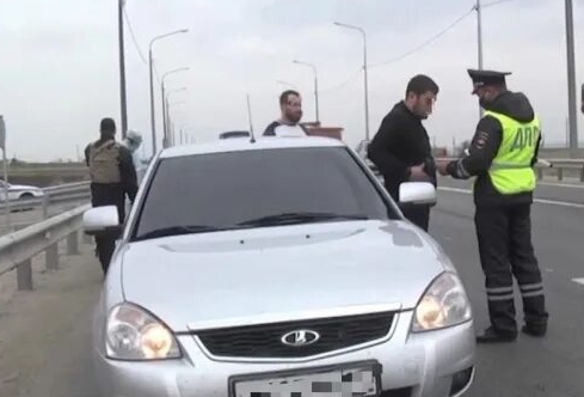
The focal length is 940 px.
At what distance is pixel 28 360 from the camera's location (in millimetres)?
7017

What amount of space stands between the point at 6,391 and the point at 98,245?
457 centimetres

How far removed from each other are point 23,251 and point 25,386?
3450 millimetres

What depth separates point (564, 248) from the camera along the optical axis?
1203cm

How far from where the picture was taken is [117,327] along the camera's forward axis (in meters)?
4.02

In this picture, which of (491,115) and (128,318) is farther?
(491,115)

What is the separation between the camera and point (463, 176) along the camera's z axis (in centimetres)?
651

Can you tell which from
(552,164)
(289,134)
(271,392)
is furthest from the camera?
(552,164)

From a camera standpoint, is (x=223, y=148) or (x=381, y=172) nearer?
(x=223, y=148)

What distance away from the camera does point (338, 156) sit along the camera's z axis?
573 centimetres

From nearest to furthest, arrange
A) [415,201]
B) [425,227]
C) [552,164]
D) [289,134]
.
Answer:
[415,201]
[425,227]
[289,134]
[552,164]

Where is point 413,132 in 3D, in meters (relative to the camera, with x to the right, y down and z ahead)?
(0.93, -0.50, 7.09)

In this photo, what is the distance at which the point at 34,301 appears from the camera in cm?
992

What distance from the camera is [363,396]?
3.80m

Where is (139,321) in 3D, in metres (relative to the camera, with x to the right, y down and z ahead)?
(-0.64, 0.52, 3.96)

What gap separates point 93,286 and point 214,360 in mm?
7342

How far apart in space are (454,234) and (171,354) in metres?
10.9

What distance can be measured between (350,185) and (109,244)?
533cm

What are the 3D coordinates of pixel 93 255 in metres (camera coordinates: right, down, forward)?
(-3.03, 0.87, 14.51)

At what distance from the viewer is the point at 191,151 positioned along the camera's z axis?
5.81 meters

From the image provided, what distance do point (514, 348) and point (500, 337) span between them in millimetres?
166

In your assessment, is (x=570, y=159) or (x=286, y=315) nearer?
(x=286, y=315)

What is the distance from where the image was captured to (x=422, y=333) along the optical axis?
394 cm
